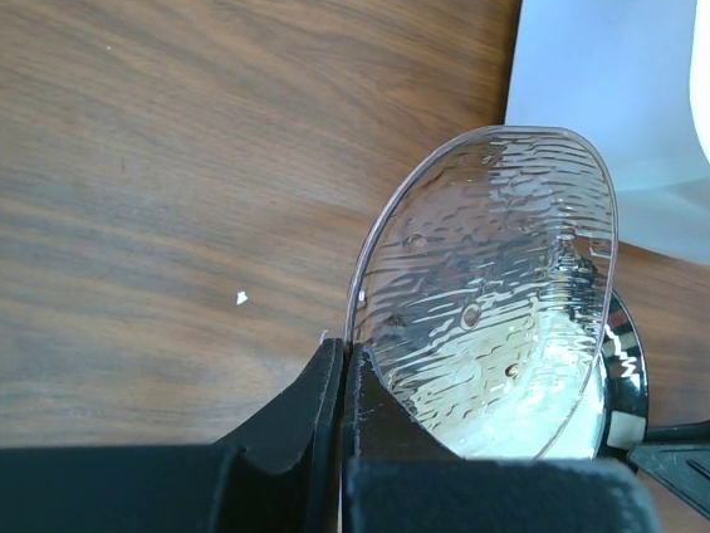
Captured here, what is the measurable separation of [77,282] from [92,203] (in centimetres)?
4.1

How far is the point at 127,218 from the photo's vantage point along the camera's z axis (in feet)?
0.85

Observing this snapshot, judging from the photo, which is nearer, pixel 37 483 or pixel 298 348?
pixel 37 483

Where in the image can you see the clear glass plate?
(493,292)

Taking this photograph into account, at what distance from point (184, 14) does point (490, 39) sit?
0.668 feet

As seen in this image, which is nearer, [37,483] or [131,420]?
[37,483]

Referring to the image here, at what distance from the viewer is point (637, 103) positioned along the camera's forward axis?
205mm

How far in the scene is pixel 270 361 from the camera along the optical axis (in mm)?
281

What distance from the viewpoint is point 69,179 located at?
0.25 meters

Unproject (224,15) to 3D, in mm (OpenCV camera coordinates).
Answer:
(-74, -141, 278)

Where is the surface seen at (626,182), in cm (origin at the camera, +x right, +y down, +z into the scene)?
(13.0, -4.0, 22.8)

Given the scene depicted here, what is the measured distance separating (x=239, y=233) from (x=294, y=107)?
0.268 feet

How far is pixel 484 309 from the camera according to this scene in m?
0.17

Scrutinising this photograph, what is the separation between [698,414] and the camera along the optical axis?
408 millimetres

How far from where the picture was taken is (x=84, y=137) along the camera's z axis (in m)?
0.25

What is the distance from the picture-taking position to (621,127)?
0.22 m

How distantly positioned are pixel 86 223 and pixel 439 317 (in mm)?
191

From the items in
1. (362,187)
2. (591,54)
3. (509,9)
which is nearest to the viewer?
(591,54)
